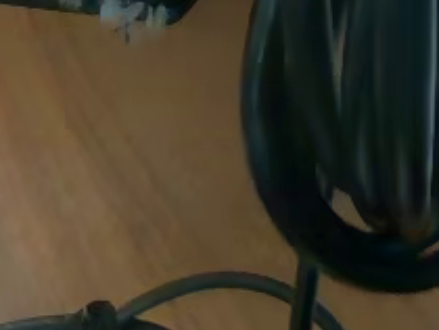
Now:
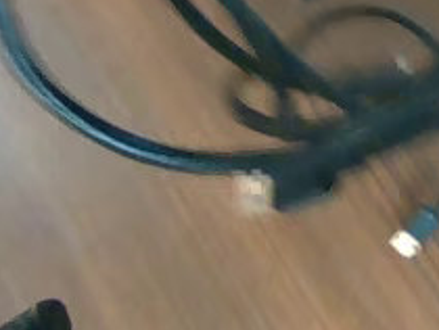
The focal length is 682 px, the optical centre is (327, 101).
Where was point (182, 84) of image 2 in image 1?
out of view
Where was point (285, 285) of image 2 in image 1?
out of view
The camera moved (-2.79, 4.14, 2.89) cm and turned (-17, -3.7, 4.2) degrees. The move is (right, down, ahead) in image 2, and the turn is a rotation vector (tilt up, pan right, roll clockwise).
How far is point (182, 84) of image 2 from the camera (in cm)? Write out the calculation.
Match in image 1: out of view, so can't triangulate
Estimated depth ~ 46.7 cm
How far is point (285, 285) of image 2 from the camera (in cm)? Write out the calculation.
Match in image 1: out of view, so can't triangulate
Estimated depth ~ 41.1 cm
